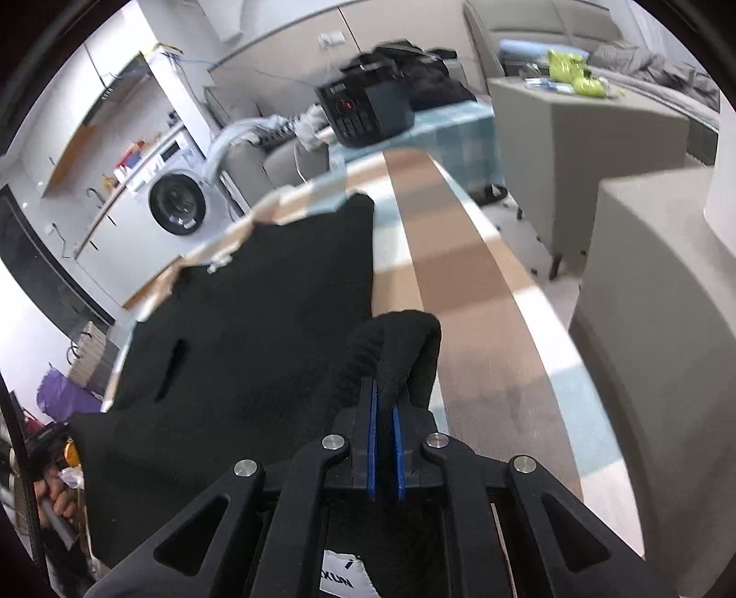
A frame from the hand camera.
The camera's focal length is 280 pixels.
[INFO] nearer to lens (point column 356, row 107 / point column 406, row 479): point column 406, row 479
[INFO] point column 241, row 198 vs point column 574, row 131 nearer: point column 574, row 131
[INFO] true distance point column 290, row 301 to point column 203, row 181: 1875 mm
